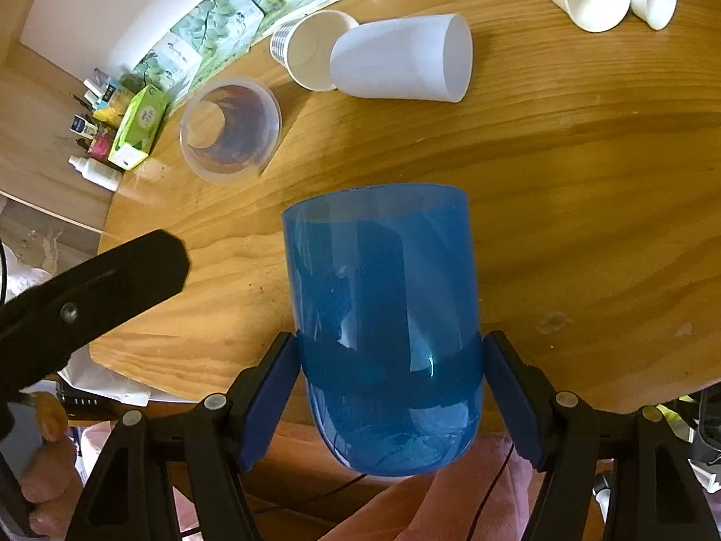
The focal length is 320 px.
From the image, the width of the translucent blue cup seen at [385, 317] is estimated at 6.3 cm.
Straight-line distance, the wooden table seen at [619, 178] to the translucent blue cup seen at [385, 317]: 15.8 cm.
From the look of it, the wooden table seen at [619, 178] is 14.6 cm from the camera.
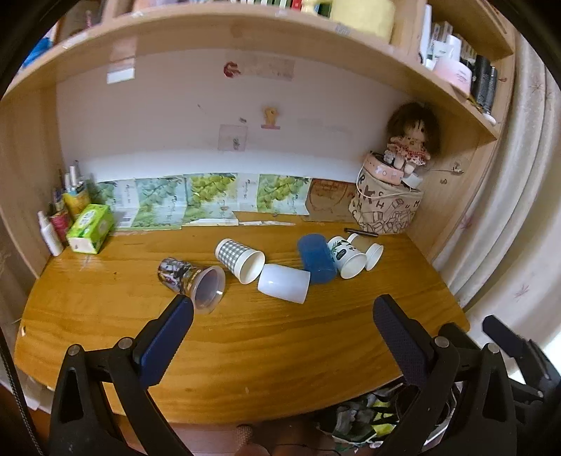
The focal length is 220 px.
From the image, the width of the blue cup seen at [315, 257] is estimated at 6.6 cm.
Straight-line distance, the printed box seen at [385, 207] to the plain white cup seen at [284, 282]: 38.5 cm.
From the look of it, the wooden desk seen at [280, 344] is 33.2 cm from the camera.
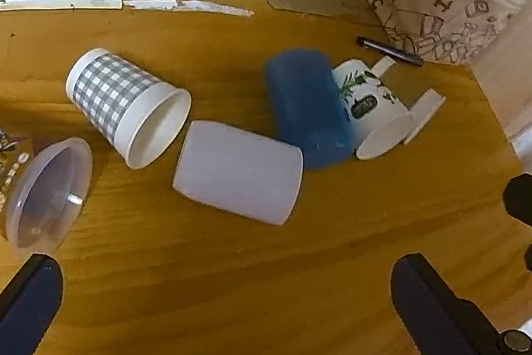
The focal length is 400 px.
From the image, the width of the frosted white cup seen at [239, 172] is estimated at 6.3 cm.
Straight-line distance, the frosted white cup seen at [239, 172] to the gingham paper cup seen at [126, 105]: 9.3 cm.
From the look of it, the gingham paper cup seen at [126, 105] is 27.0 cm from the camera.
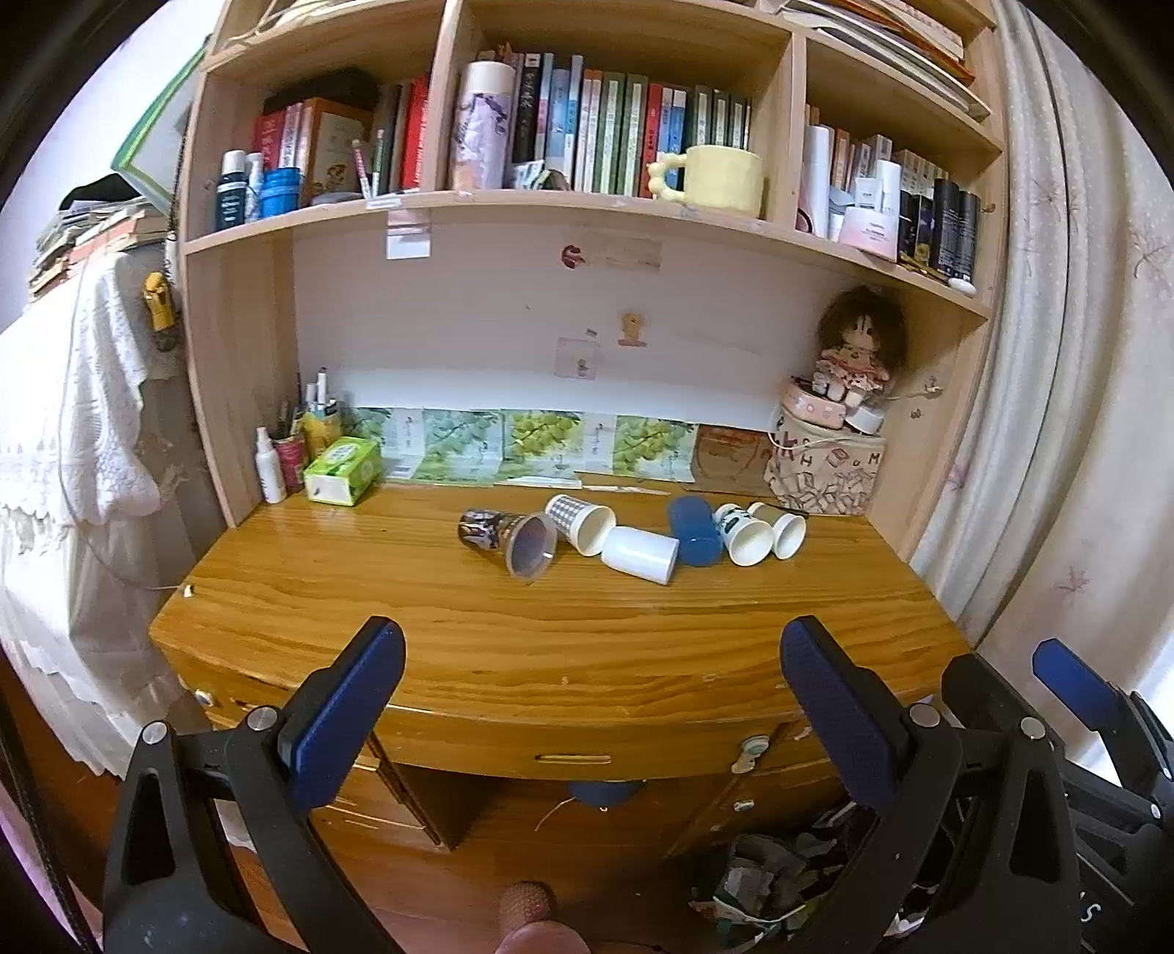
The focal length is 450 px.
Straight-line distance, the checked paper cup seen at [580, 522] to the doll seen at [855, 353]: 56.2 cm.
From the look of it, the plain white cup seen at [640, 555] is 55.3 cm from the camera.
